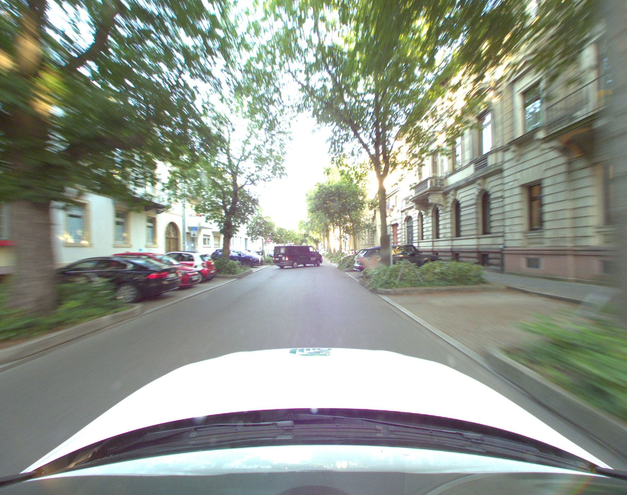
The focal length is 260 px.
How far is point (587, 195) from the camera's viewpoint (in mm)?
8531

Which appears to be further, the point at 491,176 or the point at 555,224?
the point at 491,176

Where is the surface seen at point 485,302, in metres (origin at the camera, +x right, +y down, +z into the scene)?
(4.57, 1.44, 7.10)

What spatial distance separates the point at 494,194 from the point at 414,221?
966cm

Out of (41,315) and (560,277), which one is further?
(560,277)

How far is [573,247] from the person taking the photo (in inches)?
351

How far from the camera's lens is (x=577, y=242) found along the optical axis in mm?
8846

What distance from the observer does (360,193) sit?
1962cm

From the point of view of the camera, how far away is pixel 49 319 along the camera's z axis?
450 centimetres

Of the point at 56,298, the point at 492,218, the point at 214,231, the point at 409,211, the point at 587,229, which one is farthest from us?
the point at 214,231

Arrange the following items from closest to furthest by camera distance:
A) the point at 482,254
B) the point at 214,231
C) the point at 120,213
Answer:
1. the point at 482,254
2. the point at 120,213
3. the point at 214,231

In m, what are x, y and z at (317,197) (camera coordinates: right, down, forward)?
(0.26, -3.55, 18.97)

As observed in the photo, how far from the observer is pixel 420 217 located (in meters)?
21.7

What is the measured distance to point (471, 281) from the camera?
9.39 meters

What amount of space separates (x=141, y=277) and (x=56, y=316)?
309 cm

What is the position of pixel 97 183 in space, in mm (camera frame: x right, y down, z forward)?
(-4706, -1370, 5575)

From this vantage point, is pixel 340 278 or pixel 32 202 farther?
pixel 340 278

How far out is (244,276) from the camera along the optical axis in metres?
16.6

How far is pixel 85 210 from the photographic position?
5.53 meters

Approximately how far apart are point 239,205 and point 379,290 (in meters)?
11.1

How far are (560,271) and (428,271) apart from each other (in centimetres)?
415

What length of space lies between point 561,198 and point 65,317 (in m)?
14.1

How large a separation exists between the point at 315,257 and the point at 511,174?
52.1 ft
